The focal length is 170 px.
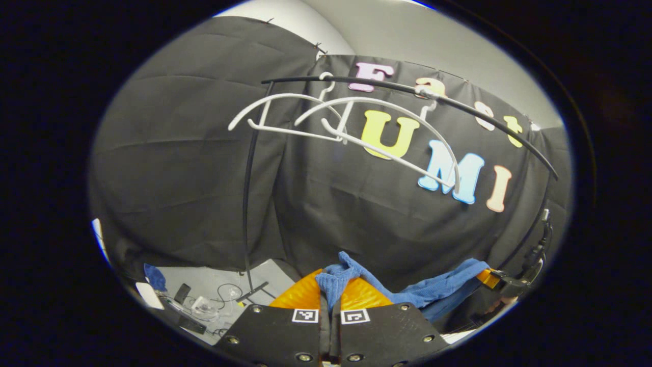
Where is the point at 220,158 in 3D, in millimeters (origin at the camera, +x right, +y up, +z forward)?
(-614, 178, 793)

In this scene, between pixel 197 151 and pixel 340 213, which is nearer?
pixel 197 151

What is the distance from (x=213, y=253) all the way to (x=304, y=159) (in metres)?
1.07

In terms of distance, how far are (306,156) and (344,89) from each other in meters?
0.64

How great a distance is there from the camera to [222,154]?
791mm

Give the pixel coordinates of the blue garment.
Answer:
(433, 290)

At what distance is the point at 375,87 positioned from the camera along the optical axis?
91.0 centimetres

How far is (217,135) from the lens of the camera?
0.72m

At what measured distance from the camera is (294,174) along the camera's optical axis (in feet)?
3.58

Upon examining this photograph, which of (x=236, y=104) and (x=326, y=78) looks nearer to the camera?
(x=326, y=78)

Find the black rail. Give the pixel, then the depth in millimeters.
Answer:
(407, 89), 254 millimeters

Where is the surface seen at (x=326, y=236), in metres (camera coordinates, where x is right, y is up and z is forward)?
(0.004, -0.372, 1.006)

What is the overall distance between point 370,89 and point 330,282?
48.03 inches

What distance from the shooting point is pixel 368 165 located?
2.999 ft

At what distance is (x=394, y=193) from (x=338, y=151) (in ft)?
1.45

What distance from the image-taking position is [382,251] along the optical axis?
0.85 metres

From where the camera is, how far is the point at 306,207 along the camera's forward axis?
1065 millimetres

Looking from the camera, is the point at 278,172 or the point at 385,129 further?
the point at 278,172

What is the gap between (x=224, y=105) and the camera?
26.89 inches
